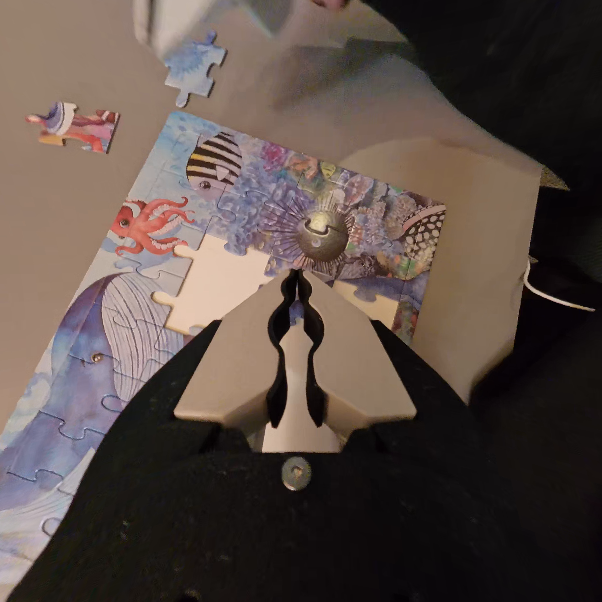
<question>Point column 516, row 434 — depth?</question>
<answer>142 mm</answer>
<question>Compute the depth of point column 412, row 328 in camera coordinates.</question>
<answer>170 mm</answer>
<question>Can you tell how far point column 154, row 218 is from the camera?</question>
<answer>173 mm</answer>
